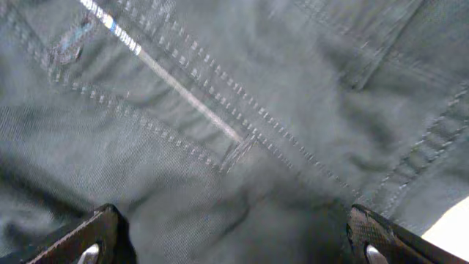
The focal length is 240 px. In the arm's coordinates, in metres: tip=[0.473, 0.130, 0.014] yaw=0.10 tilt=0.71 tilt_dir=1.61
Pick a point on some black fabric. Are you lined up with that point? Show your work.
Black fabric: pixel (330, 77)
Going straight down, the gripper lands at: (231, 214)
Error right in the image ≈ 0.046 m
Error up in the image ≈ 0.063 m
Image right, in the arm's axes = (cos(yaw), sin(yaw)) = (cos(0.10), sin(0.10)) = (0.995, 0.100)
Image up, in the arm's axes = (-sin(yaw), cos(yaw)) = (-0.100, 0.995)
Move = error right × image right + error up × image up = 0.046 × (0.995, 0.100) + 0.063 × (-0.100, 0.995) = (0.039, 0.067) m
Goal = tip + move = (0.473, 0.130) + (0.039, 0.067) = (0.512, 0.197) m
Length of the move = √(0.039² + 0.067²) = 0.078 m
Lined up (within 0.02 m)? 0.078 ≥ 0.02, so no
